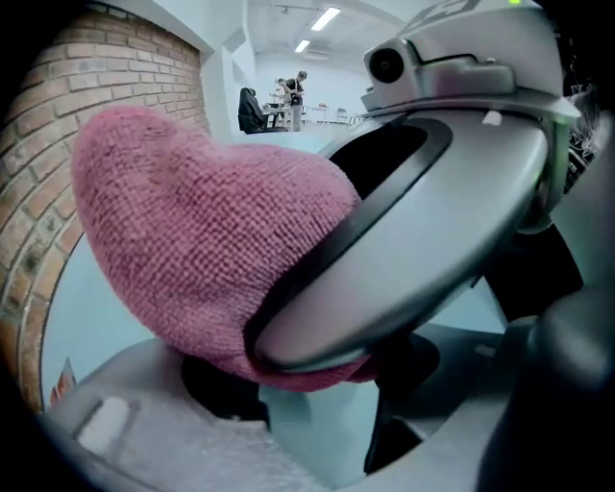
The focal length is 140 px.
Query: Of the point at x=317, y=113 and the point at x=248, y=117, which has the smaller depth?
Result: The point at x=248, y=117
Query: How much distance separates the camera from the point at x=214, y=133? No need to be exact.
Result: 1.0 m
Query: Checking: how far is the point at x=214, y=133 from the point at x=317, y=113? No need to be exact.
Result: 4.4 m
